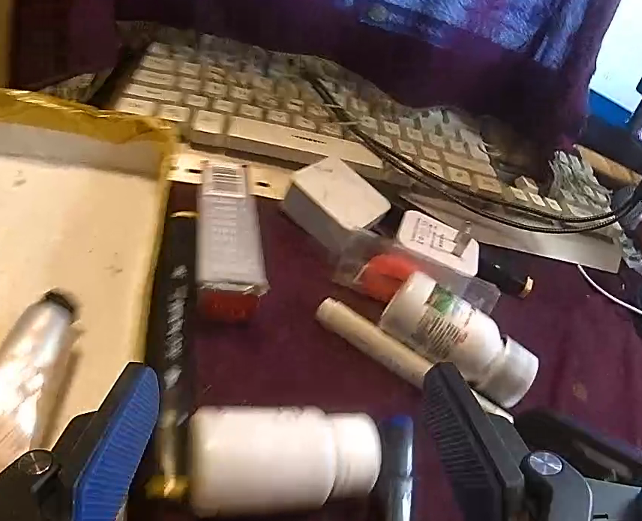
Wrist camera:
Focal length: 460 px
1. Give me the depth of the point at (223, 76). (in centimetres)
30.7 cm
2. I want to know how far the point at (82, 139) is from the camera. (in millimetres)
231 mm
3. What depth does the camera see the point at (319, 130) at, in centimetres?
30.2 cm
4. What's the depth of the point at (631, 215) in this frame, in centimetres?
39.4 cm
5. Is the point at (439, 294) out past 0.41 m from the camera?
nope
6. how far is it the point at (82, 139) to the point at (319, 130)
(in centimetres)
15.3 cm
